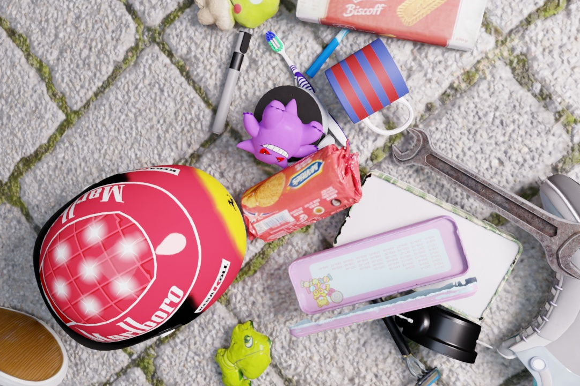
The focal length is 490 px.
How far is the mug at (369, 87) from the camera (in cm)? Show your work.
Edge pixels: (351, 54), (397, 133)
True span across the view ≈ 11.2 cm
Apparent span = √((397 - 351)² + (133 - 54)²) = 91 px
Distance = focal length · true span / apparent span = 490 · 11.2 / 91 = 60.3 cm
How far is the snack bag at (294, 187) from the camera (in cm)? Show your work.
Edge pixels: (243, 217), (358, 166)
True span across the view ≈ 15.6 cm
Apparent span = √((358 - 243)² + (217 - 166)²) = 126 px
Distance = focal length · true span / apparent span = 490 · 15.6 / 126 = 60.7 cm
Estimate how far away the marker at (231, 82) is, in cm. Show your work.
Edge pixels: (245, 31), (216, 134)
True span across the view ≈ 14.5 cm
Apparent span = √((245 - 216)² + (134 - 31)²) = 107 px
Distance = focal length · true span / apparent span = 490 · 14.5 / 107 = 66.4 cm
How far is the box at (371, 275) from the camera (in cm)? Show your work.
Edge pixels: (290, 327), (475, 280)
True span across the view ≈ 21.7 cm
Apparent span = √((475 - 290)² + (327 - 280)²) = 191 px
Distance = focal length · true span / apparent span = 490 · 21.7 / 191 = 55.7 cm
